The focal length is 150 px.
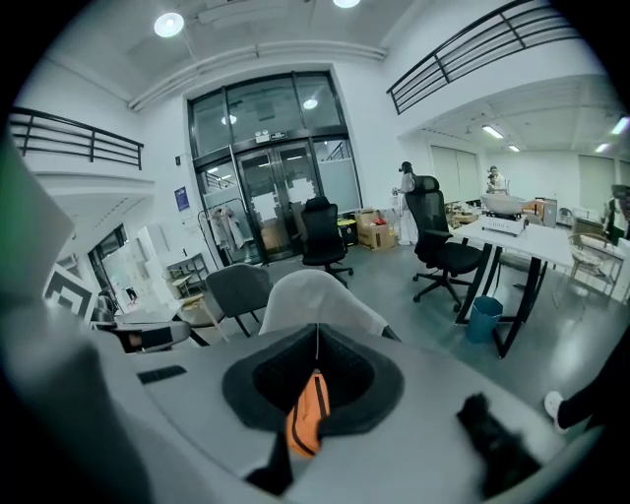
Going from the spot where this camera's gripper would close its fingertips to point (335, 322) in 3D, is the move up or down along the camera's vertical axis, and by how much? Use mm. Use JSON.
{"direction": "down", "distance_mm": 232}

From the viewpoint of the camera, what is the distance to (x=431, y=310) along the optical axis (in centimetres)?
110.0

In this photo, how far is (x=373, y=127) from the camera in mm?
2647

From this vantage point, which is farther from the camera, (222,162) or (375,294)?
(222,162)

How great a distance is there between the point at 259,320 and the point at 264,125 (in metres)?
3.761

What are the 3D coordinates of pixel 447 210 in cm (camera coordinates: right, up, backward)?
(382.7, 129.3, -354.8)

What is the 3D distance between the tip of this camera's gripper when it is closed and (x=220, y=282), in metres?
0.954

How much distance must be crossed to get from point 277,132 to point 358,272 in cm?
322.3

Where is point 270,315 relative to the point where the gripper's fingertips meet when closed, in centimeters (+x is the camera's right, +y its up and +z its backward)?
(-17.9, -18.2, -41.6)

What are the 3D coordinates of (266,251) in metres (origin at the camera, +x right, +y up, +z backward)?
(-1.206, 0.040, -3.264)

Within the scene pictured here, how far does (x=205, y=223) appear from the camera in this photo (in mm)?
2644

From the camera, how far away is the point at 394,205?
285.2cm

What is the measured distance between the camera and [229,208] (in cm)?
275.7

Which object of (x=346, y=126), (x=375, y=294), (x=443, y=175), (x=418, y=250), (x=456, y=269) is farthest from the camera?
(x=443, y=175)

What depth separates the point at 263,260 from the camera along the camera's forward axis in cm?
318.6

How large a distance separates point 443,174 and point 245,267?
205.96 inches

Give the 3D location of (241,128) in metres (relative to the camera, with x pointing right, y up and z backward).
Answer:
(-1.714, 2.757, -2.485)

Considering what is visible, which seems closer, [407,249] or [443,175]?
[407,249]

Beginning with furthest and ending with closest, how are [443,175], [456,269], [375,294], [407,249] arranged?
[443,175], [407,249], [375,294], [456,269]

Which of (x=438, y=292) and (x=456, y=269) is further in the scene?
(x=438, y=292)

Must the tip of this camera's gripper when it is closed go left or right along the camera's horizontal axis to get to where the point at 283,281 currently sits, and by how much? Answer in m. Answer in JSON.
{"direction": "left", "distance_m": 0.130}

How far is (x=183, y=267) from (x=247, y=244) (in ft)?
4.881

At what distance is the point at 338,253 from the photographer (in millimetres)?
1708

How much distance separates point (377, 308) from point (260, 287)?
3.525 feet

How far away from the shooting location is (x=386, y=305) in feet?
4.406

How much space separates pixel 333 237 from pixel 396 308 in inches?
45.36

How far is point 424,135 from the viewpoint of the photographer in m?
2.858
